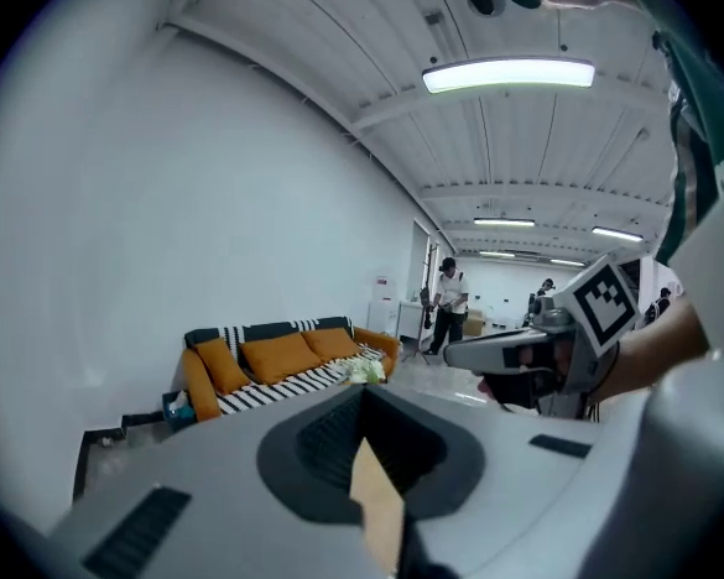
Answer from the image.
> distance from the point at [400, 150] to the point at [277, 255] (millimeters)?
2141 mm
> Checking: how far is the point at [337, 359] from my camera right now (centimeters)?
The depth is 146.5 cm.
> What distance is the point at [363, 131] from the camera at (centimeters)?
The camera is 169.7 cm from the point at [363, 131].
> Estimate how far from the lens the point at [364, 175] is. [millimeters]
That's 2128 mm.
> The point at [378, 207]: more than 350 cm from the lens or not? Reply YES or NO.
NO
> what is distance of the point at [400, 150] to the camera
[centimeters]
Estimated at 217.5 cm.
